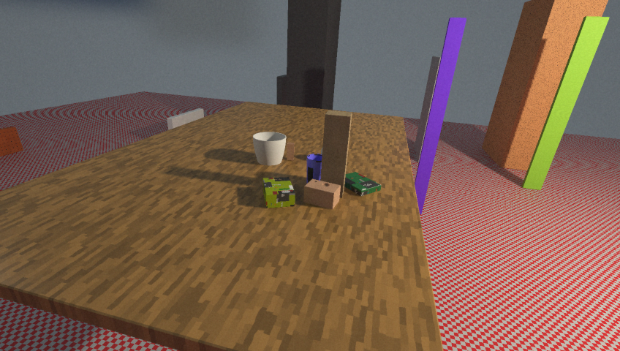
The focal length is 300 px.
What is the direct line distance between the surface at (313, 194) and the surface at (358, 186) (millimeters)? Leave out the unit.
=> 137
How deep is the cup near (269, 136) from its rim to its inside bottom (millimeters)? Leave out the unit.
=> 75
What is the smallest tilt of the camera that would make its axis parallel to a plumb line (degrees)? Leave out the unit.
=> 66
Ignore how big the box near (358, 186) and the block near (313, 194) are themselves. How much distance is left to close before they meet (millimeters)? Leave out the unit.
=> 61
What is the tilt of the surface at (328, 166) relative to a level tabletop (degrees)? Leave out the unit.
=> 90
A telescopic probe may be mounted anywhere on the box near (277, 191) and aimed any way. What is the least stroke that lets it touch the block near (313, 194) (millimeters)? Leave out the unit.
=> 24
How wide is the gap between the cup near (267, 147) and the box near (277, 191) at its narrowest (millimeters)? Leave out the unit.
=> 153
